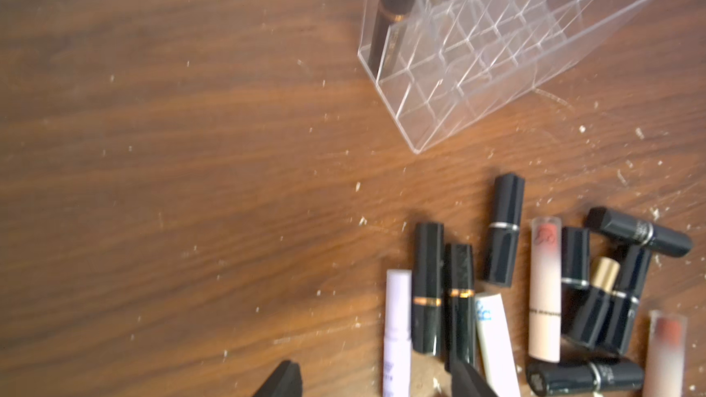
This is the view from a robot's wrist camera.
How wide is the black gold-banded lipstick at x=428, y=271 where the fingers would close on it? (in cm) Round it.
2 cm

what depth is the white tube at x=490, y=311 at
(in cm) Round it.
18 cm

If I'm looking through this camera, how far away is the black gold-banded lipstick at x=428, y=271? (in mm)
181 mm

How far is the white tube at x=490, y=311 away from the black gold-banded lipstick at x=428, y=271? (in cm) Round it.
5 cm

